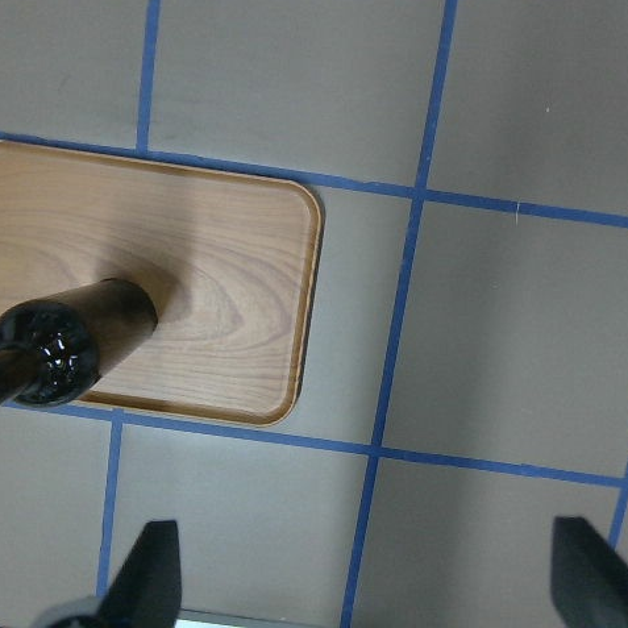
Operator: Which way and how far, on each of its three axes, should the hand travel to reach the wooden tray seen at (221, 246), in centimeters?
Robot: Move the gripper 9.4 centimeters to the left, 7.6 centimeters up and 38.6 centimeters forward.
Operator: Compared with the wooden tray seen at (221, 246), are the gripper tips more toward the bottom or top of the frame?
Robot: The gripper tips are nearer the bottom of the frame than the wooden tray seen at (221, 246).
